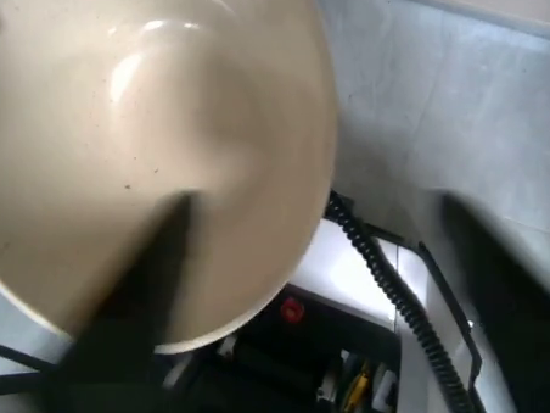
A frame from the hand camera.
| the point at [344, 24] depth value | 0.655 meters |
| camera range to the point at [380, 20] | 0.640 meters |
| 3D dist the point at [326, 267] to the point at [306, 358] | 0.122 meters |
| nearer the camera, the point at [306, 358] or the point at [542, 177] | the point at [306, 358] |
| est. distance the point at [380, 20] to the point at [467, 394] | 0.551 meters |
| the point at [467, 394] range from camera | 0.428 meters |
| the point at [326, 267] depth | 0.459 meters |
